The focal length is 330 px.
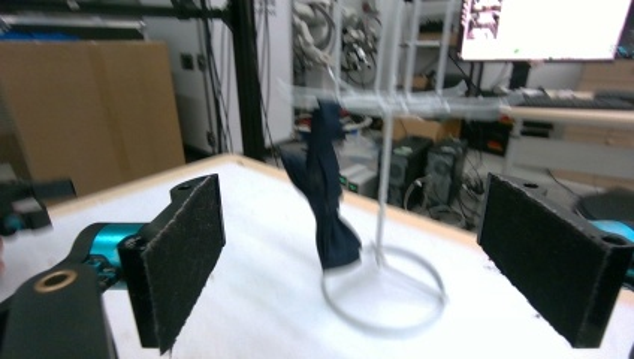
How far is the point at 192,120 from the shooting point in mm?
2425

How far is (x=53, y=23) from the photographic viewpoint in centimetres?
175.1

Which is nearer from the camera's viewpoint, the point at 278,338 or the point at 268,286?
the point at 278,338

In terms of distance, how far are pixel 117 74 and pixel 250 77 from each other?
33.90 inches

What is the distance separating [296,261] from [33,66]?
1768mm

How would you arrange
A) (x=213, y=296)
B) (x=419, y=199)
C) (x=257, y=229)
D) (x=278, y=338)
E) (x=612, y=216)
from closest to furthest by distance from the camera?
1. (x=278, y=338)
2. (x=213, y=296)
3. (x=257, y=229)
4. (x=612, y=216)
5. (x=419, y=199)

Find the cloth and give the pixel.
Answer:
[325,202]

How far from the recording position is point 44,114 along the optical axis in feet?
5.060

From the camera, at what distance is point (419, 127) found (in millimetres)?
2521

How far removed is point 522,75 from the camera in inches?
60.95

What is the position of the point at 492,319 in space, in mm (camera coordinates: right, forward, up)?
(174, 319, -139)

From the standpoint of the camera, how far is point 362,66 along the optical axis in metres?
3.090

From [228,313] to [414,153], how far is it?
4.883 feet

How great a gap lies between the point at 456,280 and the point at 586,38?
151.8cm

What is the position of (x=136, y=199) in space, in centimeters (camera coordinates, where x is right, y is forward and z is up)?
(-31.6, 56.8, -3.6)

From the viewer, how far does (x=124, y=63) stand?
5.690 feet

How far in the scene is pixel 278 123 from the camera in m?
2.742
